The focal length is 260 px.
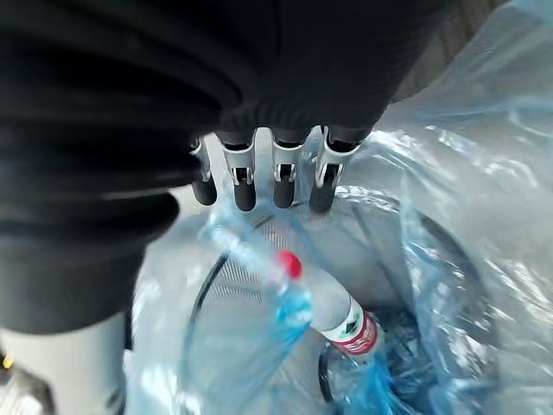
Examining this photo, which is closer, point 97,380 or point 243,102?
point 243,102

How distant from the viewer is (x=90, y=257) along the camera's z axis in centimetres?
6.3

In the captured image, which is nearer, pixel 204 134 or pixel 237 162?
pixel 204 134

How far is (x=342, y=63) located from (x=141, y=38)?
4.4cm

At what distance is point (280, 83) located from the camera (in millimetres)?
67

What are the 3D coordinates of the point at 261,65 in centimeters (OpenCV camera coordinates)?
(-0.2, -3.6, 6.1)

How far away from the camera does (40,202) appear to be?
53 millimetres

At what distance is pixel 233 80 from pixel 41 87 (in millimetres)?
36

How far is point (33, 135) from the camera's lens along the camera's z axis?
0.05 metres

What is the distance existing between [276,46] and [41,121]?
0.05 m

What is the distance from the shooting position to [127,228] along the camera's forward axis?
64 millimetres

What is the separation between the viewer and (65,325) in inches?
3.41

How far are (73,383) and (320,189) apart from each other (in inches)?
5.94

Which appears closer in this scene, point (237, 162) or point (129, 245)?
point (129, 245)

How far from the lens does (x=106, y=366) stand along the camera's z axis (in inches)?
4.36

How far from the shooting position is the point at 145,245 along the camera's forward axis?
7.3cm

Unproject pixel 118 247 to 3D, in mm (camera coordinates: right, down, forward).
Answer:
(-37, 7, 65)

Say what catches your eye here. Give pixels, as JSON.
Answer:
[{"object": "blue bag", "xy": [449, 173]}]
